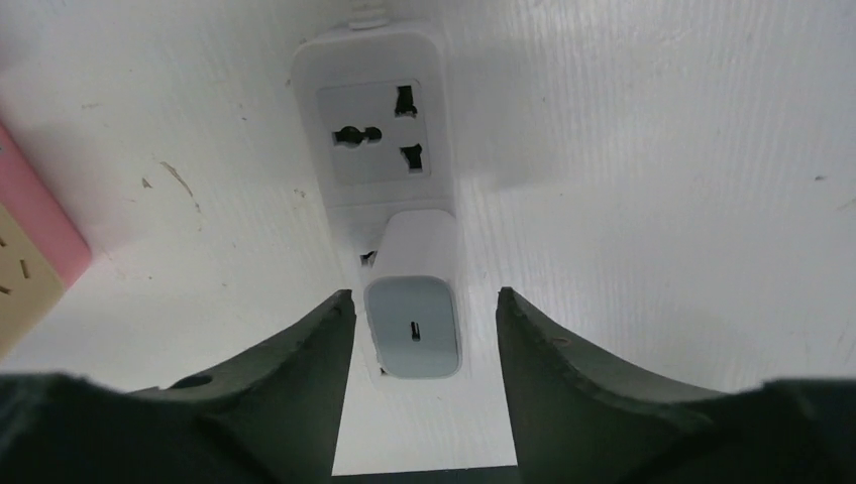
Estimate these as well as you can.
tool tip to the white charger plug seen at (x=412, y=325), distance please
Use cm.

roughly 1.4 cm

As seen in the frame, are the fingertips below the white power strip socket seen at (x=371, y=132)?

Yep.

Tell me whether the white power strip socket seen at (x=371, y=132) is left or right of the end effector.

Should be left.

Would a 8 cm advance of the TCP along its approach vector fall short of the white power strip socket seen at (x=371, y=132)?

nope

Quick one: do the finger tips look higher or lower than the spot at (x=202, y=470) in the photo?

In the photo, the finger tips appear higher than the spot at (x=202, y=470).

